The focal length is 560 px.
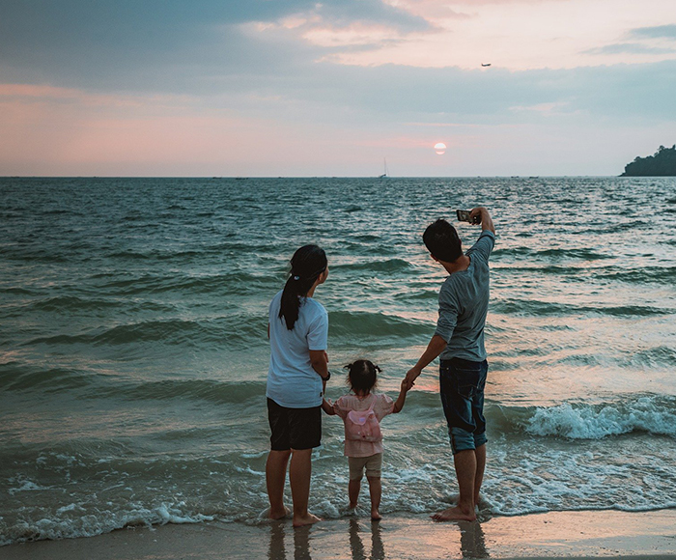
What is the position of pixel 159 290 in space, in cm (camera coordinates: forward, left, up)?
(1297, 411, -23)

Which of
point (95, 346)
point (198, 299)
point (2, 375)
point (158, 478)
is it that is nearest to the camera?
point (158, 478)

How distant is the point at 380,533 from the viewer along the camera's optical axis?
361 cm

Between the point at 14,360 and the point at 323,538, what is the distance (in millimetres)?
6194

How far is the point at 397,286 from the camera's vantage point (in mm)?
13828

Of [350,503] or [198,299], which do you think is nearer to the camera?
[350,503]

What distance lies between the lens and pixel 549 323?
33.4ft

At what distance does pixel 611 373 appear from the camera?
24.3 ft

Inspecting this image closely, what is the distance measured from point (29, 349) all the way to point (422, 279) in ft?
30.5

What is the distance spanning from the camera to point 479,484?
3982 mm

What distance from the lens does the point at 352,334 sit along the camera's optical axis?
9.70 metres

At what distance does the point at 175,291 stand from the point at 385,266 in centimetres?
632

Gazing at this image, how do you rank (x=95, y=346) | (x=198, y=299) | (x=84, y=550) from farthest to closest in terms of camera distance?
1. (x=198, y=299)
2. (x=95, y=346)
3. (x=84, y=550)

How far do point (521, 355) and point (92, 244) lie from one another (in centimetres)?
1709

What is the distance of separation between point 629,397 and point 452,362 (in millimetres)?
3870

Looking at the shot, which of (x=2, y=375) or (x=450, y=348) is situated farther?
(x=2, y=375)

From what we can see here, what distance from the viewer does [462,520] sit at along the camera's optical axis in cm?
380

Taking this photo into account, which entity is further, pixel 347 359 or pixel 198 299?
pixel 198 299

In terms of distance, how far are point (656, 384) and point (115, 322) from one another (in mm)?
8500

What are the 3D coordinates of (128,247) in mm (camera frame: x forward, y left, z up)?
(19984, 7429, 1149)

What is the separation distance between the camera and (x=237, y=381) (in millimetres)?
7117

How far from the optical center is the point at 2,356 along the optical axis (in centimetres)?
805

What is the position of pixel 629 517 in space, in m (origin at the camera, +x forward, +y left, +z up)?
(3.86, -2.00, -1.63)
